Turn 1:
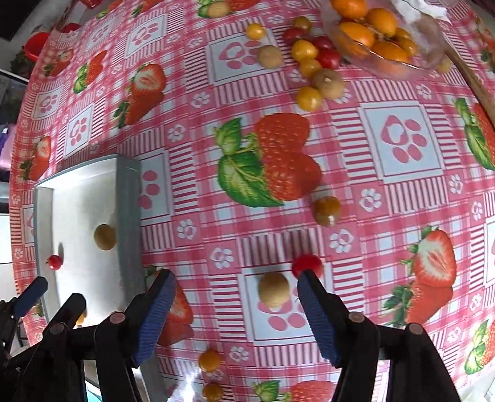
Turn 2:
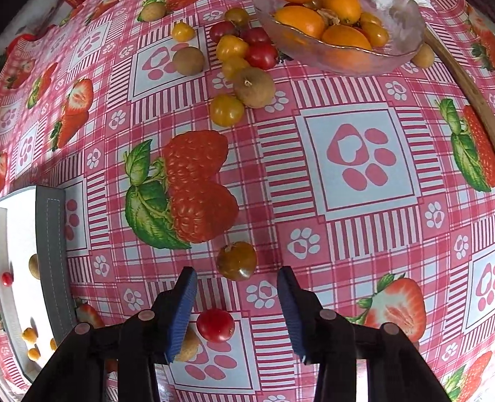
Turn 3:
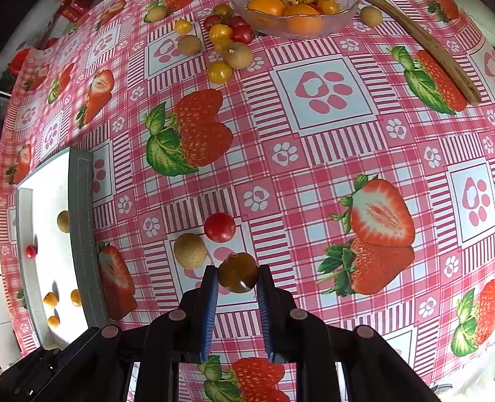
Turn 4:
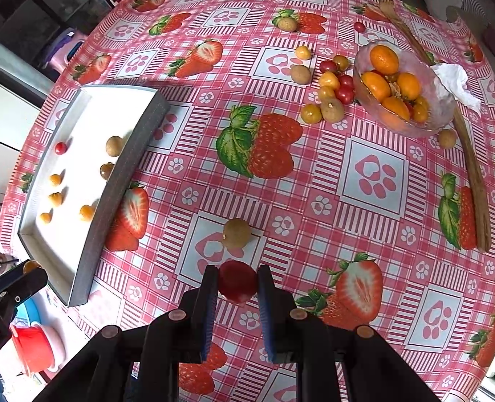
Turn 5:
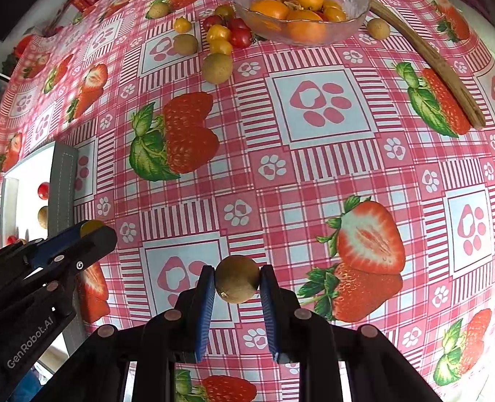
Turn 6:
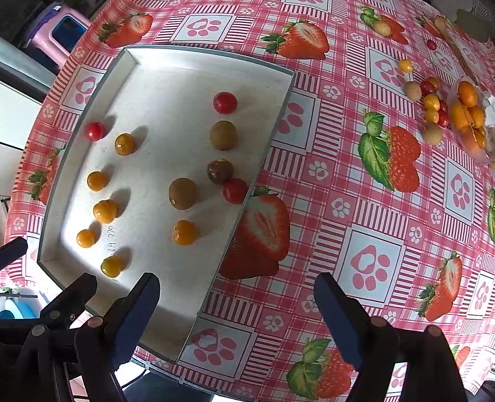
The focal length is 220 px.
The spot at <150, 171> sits 20.4 centimetres from the camera.
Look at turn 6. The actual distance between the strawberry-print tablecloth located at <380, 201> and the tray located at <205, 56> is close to 22.6 centimetres.
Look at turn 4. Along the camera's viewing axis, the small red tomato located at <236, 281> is 11.0 centimetres out.
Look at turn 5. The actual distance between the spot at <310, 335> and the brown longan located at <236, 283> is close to 5.1 centimetres.
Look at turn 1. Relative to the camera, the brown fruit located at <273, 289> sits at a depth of 14.8 centimetres.
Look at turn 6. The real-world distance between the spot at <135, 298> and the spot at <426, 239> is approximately 26.7 centimetres.
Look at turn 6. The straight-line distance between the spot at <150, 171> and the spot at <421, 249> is 29.6 centimetres.
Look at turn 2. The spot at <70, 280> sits 15.2 centimetres from the camera.
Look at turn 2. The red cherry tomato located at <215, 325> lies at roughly 11.3 centimetres from the camera.
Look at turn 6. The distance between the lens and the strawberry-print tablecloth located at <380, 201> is 19.3 centimetres.
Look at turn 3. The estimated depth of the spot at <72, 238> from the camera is 16.8 centimetres.
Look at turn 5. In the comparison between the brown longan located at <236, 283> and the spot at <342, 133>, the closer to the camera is the brown longan located at <236, 283>.
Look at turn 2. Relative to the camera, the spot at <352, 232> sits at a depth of 12.2 centimetres.
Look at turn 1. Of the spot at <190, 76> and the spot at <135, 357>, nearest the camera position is the spot at <135, 357>.
